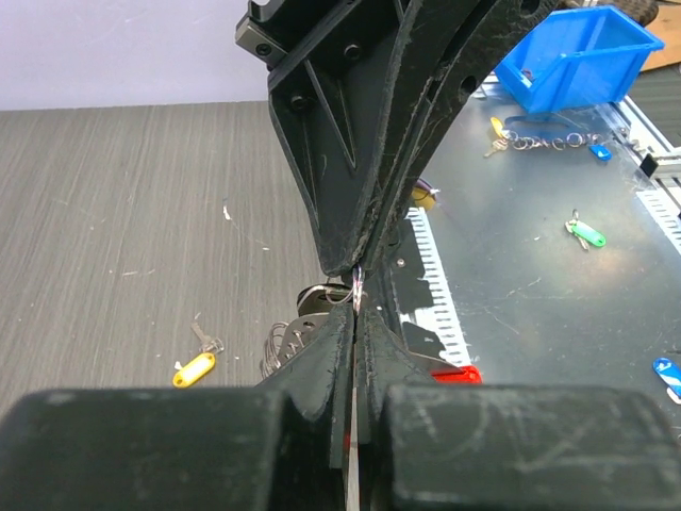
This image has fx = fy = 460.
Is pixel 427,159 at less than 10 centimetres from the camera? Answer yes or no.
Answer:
No
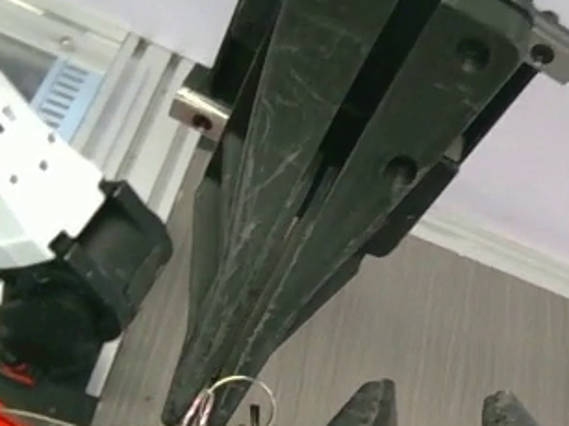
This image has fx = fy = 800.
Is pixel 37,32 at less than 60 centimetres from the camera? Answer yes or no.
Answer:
No
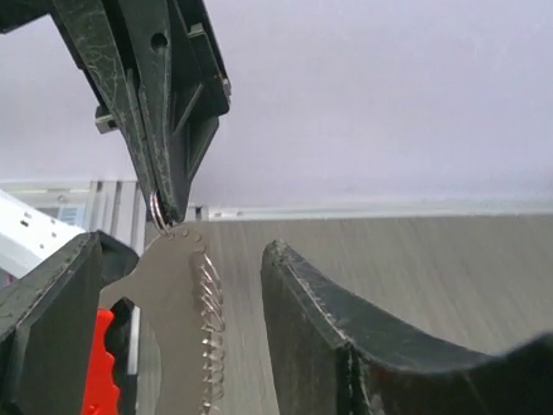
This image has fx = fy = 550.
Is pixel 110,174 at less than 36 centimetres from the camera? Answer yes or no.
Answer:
No
